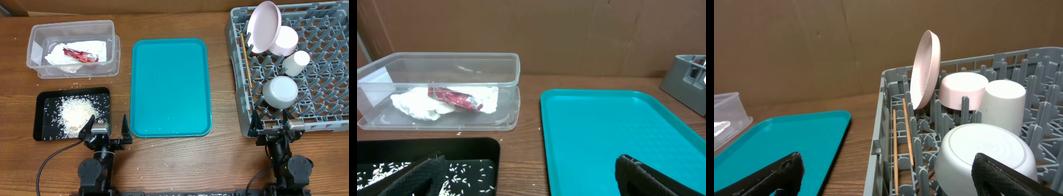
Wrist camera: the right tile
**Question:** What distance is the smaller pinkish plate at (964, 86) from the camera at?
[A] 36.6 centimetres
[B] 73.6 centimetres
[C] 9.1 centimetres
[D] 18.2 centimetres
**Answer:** A

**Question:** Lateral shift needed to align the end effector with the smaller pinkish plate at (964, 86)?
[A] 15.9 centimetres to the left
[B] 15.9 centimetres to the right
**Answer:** B

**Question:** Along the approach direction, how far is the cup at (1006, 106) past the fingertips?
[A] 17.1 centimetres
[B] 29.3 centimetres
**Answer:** A

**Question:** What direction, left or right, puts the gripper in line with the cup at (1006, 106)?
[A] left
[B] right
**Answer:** B

